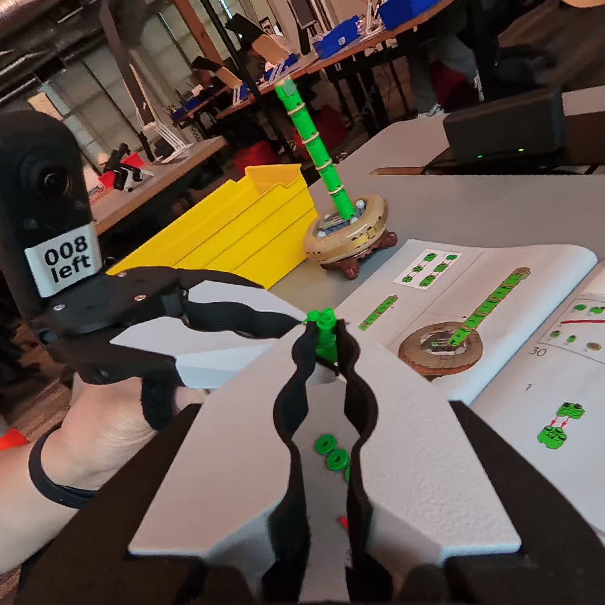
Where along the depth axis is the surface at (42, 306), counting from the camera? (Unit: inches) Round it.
9
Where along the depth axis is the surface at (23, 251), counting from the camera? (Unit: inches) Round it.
8
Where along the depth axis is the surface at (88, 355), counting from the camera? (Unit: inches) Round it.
7
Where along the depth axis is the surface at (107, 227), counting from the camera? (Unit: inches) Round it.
63
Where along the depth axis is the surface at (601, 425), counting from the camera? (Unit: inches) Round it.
7
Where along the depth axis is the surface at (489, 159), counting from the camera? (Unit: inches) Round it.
19
